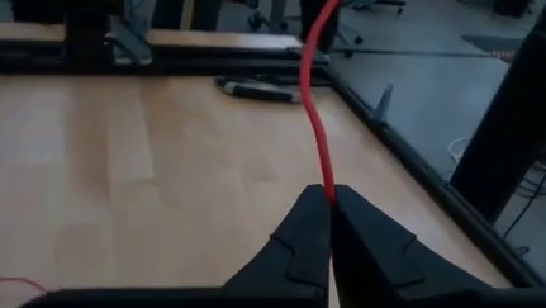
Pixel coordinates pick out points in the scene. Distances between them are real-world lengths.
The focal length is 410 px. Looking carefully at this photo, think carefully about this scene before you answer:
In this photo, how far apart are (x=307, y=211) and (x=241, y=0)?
362.6cm

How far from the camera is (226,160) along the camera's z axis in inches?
18.55

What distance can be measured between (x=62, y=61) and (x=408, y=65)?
9.475ft

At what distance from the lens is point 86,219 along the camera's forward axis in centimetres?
36.9

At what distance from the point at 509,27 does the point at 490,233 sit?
5198 millimetres

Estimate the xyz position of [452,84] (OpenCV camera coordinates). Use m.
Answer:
(1.306, -0.506, 2.905)

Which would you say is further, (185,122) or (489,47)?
(489,47)

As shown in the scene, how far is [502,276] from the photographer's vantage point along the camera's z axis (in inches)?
15.68

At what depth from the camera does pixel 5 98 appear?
49.5 cm

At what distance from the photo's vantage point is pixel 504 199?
966mm

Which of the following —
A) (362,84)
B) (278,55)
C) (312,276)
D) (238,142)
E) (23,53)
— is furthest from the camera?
(362,84)

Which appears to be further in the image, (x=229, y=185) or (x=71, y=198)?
(x=229, y=185)

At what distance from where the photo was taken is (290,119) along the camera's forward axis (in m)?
0.571

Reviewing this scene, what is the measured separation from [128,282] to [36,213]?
0.112 m

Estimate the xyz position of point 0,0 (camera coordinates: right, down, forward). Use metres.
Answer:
(-1.836, -1.036, 2.772)

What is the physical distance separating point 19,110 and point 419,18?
4393 mm

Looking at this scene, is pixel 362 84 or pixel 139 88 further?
pixel 362 84

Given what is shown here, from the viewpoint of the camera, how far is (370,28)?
3631 millimetres

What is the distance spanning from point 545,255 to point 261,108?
1.556 m

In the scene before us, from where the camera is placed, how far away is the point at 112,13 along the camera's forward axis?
539 millimetres

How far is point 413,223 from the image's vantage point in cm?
43.9

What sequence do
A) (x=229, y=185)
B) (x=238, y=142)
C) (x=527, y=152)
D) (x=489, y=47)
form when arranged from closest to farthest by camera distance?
(x=229, y=185)
(x=238, y=142)
(x=527, y=152)
(x=489, y=47)

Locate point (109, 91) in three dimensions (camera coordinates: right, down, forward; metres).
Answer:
(-0.215, -0.082, 0.547)
